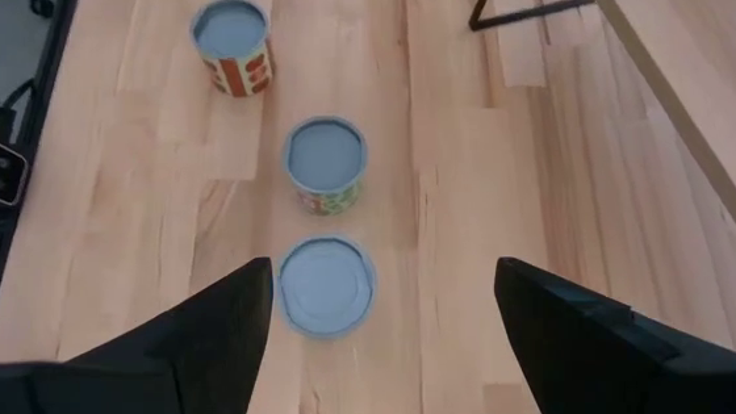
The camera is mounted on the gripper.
Query: Need depth of point (680, 352) from the camera. A rough figure will do. Reply in plain English.
Result: The distance between the lens and point (680, 352) is 63 millimeters.
Query: In terms of depth, which comes first from the camera: point (728, 253) or point (582, 389)? Reply in plain English.
Result: Between point (728, 253) and point (582, 389), the one more in the foreground is point (582, 389).
Query: Next: point (639, 389) or point (259, 126), which is closer to the camera? Reply in plain English.
Result: Comparing point (639, 389) and point (259, 126), the smaller distance from the camera belongs to point (639, 389).
Query: What is the distance between the camera and point (409, 287)? A rough figure will do. Reply in plain English.
Result: The camera sees point (409, 287) at a depth of 353 millimeters.
Query: Estimate the real-world distance between point (680, 352) and point (259, 126). A rough figure will do. Reply in plain English.
Result: Between point (680, 352) and point (259, 126), the distance is 364 millimeters.
Query: What's the depth to point (410, 318)? A rough figure will do. Reply in plain English.
Result: The distance from the camera to point (410, 318) is 347 millimeters.
Query: Point (582, 389) to point (410, 318), how far? A rough figure will do. Reply in plain English.
Result: The real-world distance between point (582, 389) and point (410, 318) is approximately 276 millimeters.
